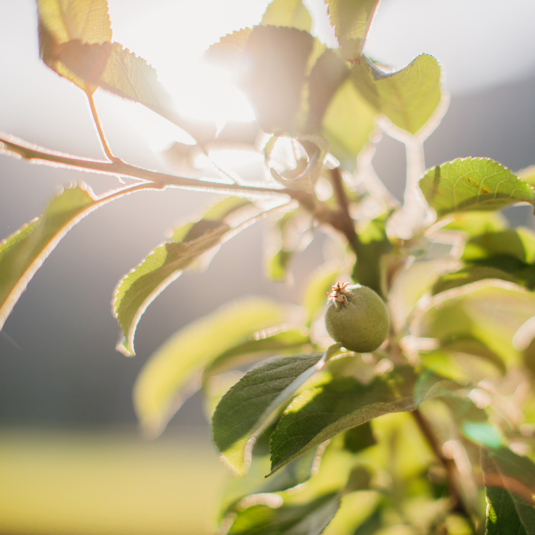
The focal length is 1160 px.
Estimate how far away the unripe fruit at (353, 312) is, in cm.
41.1
